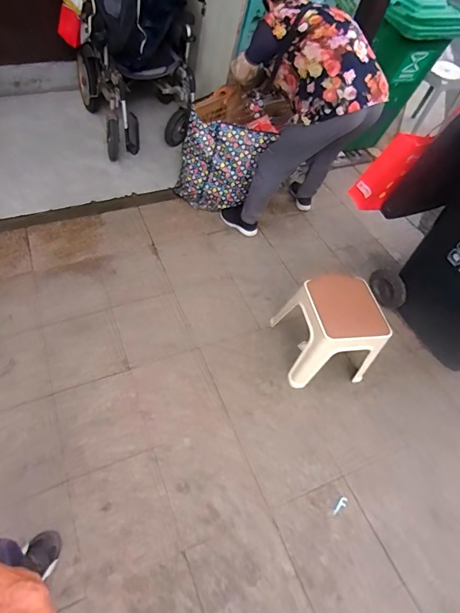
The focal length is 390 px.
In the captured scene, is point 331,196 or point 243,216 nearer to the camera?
point 243,216

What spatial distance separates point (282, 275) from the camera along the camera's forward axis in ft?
6.710

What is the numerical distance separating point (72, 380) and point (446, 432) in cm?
143.5

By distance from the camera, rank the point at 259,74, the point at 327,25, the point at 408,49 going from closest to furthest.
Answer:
the point at 327,25 < the point at 259,74 < the point at 408,49

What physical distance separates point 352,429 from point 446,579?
454 millimetres

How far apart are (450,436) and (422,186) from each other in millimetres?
947

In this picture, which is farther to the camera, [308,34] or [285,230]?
[285,230]

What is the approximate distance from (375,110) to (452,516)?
143.7cm

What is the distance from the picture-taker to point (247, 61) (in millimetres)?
1540

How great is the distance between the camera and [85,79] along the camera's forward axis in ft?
7.248

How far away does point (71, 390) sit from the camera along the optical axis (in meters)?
1.497

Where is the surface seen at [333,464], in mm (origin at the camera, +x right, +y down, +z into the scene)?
(342, 533, 1576)

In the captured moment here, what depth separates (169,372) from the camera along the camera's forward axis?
1.642 m

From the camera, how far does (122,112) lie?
6.588ft

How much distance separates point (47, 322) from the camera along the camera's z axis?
159.1 cm

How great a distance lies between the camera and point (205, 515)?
1.427m

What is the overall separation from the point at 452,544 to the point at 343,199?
1488mm

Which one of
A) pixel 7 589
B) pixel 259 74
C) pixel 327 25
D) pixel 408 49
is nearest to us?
pixel 7 589

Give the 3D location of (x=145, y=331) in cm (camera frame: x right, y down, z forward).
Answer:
(-38.1, 9.6, 170.1)

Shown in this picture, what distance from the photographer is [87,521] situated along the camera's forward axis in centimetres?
132.2

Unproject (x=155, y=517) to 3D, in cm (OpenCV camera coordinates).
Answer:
(-26.3, 66.9, 138.7)

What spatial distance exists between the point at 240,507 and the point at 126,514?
1.244 ft

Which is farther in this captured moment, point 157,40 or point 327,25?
point 157,40
